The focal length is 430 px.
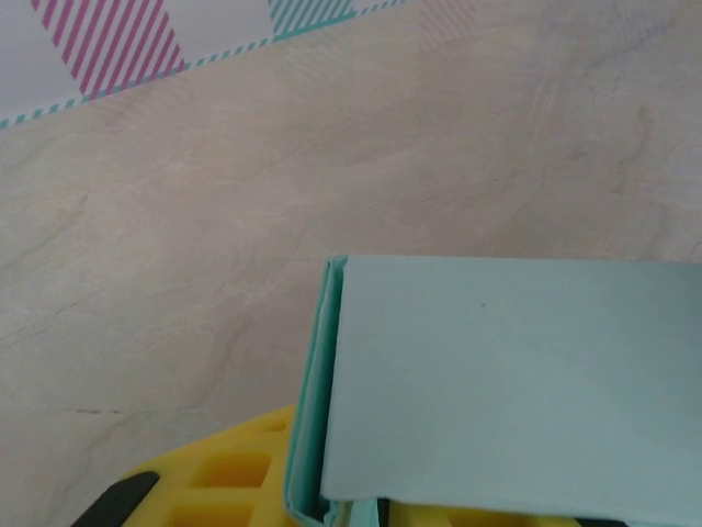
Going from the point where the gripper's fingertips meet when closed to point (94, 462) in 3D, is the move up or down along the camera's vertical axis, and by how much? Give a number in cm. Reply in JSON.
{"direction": "down", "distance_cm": 3.6}

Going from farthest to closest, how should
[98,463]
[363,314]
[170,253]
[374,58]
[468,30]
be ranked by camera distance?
1. [468,30]
2. [374,58]
3. [170,253]
4. [98,463]
5. [363,314]

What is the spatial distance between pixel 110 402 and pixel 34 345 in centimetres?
5.1

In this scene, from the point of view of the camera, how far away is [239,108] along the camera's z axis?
0.304 m

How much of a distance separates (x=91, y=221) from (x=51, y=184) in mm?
52

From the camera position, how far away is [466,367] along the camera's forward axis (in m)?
0.063

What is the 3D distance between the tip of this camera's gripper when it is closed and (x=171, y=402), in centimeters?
10.2

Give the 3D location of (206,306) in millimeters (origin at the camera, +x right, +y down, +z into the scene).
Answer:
(-63, 19, 195)

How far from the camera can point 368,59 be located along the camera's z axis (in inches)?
13.40

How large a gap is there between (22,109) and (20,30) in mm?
58

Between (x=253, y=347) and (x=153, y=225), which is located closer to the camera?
(x=253, y=347)

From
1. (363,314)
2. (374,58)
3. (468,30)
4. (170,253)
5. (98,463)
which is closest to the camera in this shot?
(363,314)

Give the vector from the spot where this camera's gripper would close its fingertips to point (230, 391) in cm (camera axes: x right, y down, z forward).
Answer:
(-4.5, 1.4, 7.6)

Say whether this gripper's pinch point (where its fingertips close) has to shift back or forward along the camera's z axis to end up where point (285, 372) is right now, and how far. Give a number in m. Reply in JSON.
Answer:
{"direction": "forward", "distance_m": 0.079}

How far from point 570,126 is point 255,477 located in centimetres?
27.9

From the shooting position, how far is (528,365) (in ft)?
0.204

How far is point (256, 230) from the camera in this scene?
0.737 feet

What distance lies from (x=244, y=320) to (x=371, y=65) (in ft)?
0.787

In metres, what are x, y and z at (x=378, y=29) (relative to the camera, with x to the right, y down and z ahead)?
(0.030, -0.208, 0.378)

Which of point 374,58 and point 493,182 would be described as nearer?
point 493,182

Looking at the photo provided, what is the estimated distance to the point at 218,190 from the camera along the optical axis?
24.7 cm

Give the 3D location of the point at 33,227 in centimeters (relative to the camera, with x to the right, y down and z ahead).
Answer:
(-17.3, -2.1, 23.7)

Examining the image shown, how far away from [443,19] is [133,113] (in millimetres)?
277

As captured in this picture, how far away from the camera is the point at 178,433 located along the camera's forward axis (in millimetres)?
159

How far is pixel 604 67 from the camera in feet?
1.024

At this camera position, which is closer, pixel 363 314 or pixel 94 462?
pixel 363 314

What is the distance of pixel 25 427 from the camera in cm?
16.4
